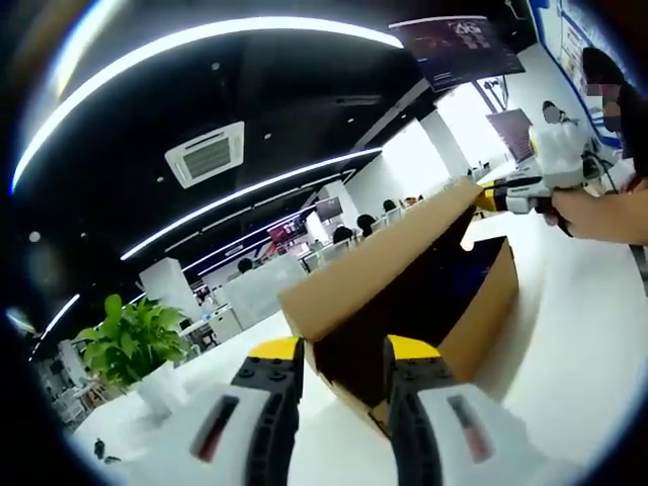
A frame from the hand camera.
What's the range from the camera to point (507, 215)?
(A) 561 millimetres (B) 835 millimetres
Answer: (A)
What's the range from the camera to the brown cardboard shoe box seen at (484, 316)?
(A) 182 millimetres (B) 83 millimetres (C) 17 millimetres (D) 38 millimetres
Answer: (A)
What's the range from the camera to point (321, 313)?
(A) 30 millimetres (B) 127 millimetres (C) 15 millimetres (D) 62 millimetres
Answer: (B)
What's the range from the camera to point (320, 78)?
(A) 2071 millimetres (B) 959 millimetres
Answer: (A)
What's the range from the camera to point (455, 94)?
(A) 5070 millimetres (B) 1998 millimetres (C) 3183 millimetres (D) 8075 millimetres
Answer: (C)
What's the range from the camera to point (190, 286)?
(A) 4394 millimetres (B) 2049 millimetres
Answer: (A)
